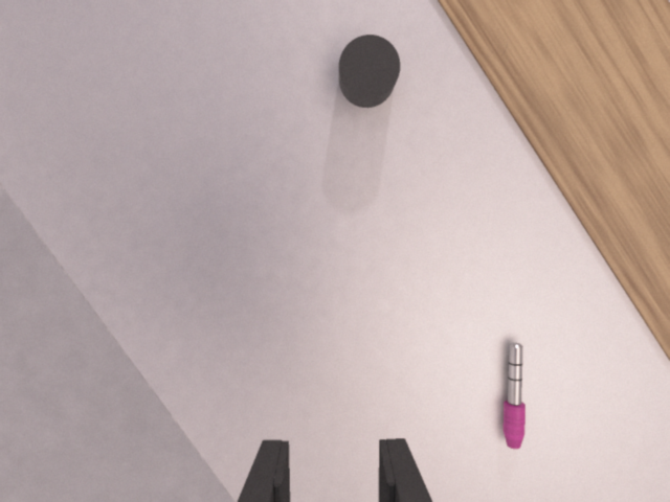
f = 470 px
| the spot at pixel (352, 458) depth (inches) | 9.4 |
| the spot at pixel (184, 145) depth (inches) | 8.9 |
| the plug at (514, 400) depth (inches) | 8.9 |
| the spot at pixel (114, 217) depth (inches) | 9.0 |
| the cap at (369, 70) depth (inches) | 7.9 |
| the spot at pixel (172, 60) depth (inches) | 8.7 |
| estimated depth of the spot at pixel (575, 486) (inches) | 9.4 |
